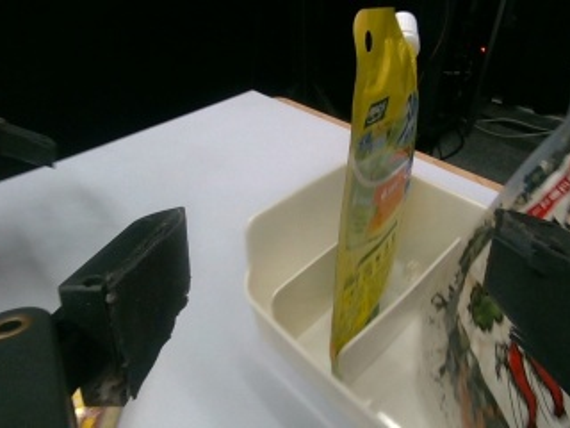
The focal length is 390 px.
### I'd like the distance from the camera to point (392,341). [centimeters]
27.1 cm

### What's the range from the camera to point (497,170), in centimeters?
155.7 cm

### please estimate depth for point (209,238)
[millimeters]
372 mm

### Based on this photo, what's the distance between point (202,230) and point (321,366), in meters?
0.208 m

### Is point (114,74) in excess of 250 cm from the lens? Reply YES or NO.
NO

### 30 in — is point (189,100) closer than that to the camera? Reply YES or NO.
NO

